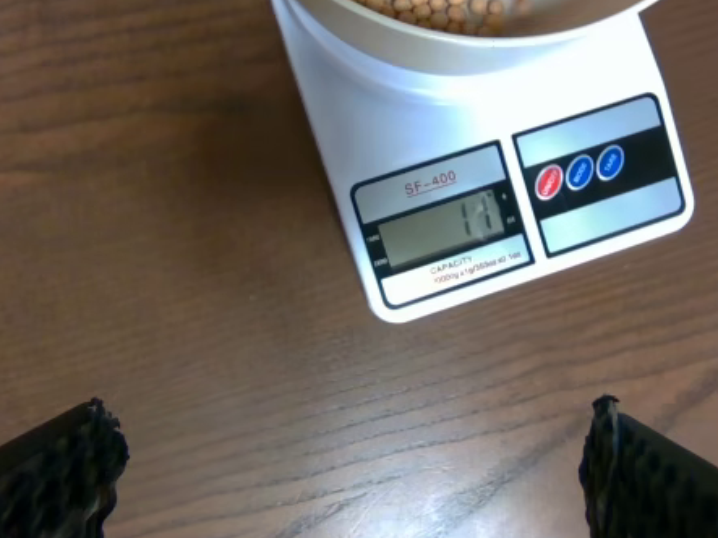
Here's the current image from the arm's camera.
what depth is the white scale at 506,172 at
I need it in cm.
approximately 22.4 centimetres

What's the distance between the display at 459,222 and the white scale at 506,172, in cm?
approximately 2.9 centimetres

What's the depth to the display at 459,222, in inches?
approximately 8.8 inches

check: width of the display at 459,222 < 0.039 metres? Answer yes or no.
yes

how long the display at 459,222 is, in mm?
approximately 51 millimetres

